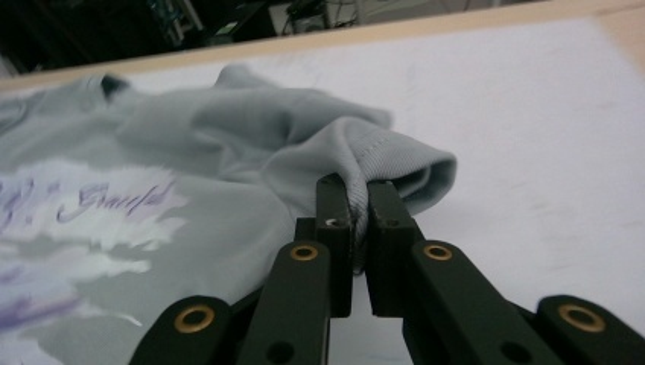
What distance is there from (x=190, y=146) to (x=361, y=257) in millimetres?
157

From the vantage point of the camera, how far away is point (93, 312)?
14.5cm

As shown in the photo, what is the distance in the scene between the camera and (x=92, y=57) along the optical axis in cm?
120.0

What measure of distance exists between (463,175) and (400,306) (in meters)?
0.101

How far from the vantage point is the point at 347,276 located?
80 millimetres

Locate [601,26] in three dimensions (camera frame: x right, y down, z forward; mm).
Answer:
(222, -123, 261)

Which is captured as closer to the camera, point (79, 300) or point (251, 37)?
point (79, 300)

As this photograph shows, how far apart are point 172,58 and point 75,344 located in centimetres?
38.0

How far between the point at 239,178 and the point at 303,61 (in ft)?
0.494

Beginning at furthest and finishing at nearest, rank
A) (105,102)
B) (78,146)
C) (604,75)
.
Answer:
(105,102) → (78,146) → (604,75)

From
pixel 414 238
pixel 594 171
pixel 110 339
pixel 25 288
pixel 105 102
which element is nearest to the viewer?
pixel 414 238

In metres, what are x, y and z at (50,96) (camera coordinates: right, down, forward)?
(-0.270, -0.084, 0.326)

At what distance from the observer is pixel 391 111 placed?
0.212m

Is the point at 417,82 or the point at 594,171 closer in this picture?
the point at 594,171

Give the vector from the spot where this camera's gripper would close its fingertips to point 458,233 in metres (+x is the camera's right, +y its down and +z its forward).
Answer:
(0.049, 0.016, 0.028)

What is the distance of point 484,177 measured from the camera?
158 millimetres

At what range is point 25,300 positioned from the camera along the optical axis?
165 mm

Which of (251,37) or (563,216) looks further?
(251,37)

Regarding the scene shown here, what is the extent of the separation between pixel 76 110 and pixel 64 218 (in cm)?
15.6

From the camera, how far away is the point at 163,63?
0.414m

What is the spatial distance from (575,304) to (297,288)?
0.049m

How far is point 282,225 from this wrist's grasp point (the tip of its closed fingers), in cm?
4.9

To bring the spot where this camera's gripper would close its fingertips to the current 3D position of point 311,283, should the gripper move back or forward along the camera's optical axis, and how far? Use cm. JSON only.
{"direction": "back", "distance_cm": 5.1}

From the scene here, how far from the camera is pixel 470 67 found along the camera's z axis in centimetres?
22.7

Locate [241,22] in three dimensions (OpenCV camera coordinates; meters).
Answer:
(-0.360, -0.708, 1.461)

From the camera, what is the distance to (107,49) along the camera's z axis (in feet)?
5.176

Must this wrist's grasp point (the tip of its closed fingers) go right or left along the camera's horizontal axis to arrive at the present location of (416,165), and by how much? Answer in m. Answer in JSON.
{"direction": "right", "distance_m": 0.021}
